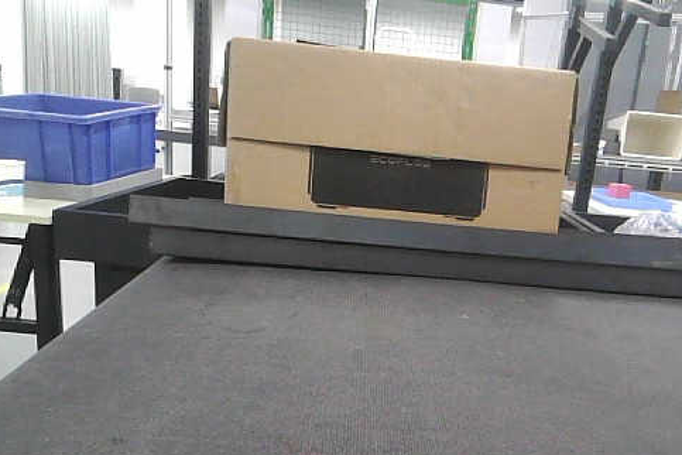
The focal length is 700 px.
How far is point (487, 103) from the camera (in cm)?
91.5
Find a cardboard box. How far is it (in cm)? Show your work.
Pixel: (391, 130)
Opposite edges: (223, 119), (568, 152)
Size in pixels = √((568 − 223)² + (152 − 119)²) = 347 px
True size ≈ 45.9 cm
Depth = focal length × true size ÷ size in pixels = 700 × 45.9 ÷ 347 = 92.6 cm
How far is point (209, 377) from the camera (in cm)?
57.0
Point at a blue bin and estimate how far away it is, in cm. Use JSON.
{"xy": [58, 137], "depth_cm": 141.1}
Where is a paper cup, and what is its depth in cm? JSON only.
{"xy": [6, 175], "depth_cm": 133.7}
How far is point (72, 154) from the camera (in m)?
1.424
